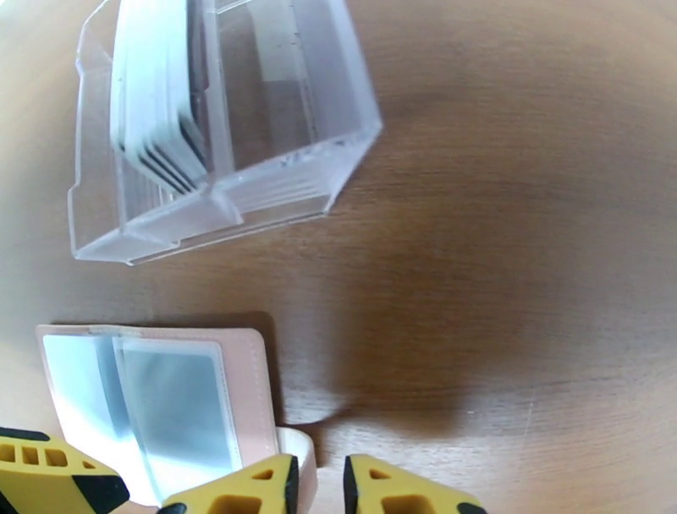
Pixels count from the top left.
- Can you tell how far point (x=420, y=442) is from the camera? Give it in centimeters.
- Maybe 12.0 cm.
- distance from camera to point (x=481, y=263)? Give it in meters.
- It's roughly 0.109 m from the lens.
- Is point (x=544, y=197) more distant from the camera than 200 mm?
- Nope.
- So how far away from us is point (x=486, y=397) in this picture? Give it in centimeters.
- Its depth is about 11.3 cm.
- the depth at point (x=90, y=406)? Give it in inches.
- Somewhere near 5.6 in.
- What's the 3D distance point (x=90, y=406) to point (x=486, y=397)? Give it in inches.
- The distance is about 7.2 in.
